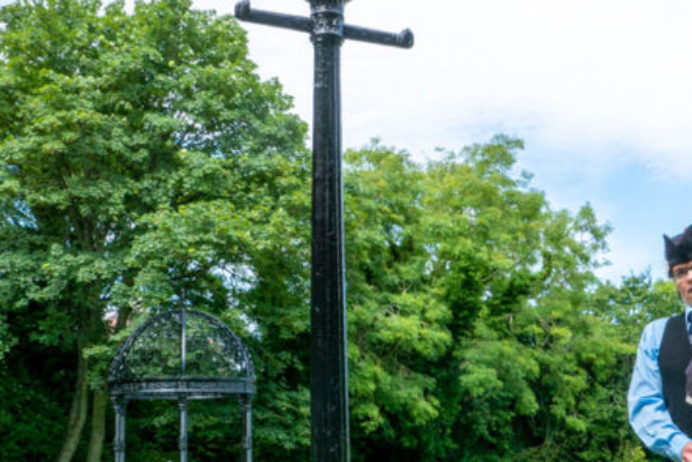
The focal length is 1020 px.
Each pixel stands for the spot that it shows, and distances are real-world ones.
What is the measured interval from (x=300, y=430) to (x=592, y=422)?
479 inches

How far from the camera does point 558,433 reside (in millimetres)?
31554

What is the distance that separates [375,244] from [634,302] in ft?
54.7

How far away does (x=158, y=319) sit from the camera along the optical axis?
1817cm

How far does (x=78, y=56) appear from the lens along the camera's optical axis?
75.4ft

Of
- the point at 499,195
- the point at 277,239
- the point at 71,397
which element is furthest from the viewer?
the point at 499,195

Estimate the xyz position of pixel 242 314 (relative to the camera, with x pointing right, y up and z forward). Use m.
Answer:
(-2.22, -1.85, 22.84)

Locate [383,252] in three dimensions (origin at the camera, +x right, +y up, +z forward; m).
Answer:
(1.00, -0.56, 26.59)

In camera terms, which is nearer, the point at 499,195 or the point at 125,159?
the point at 125,159

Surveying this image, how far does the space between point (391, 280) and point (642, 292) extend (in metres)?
14.5

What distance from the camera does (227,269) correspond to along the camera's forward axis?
73.1ft

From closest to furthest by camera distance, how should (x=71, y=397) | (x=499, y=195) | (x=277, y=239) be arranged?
(x=277, y=239)
(x=71, y=397)
(x=499, y=195)

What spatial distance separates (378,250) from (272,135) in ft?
15.7

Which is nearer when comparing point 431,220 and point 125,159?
point 125,159

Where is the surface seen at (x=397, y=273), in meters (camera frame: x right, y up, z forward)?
(1.40, -1.15, 27.23)

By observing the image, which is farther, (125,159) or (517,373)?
(517,373)

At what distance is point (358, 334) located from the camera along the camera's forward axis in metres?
25.0

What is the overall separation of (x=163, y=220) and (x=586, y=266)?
55.8 ft

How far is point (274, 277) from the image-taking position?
2229 centimetres

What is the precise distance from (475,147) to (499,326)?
21.2 ft

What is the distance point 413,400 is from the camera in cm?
2469

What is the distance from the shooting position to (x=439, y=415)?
27764 millimetres

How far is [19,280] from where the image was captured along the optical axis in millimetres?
21829
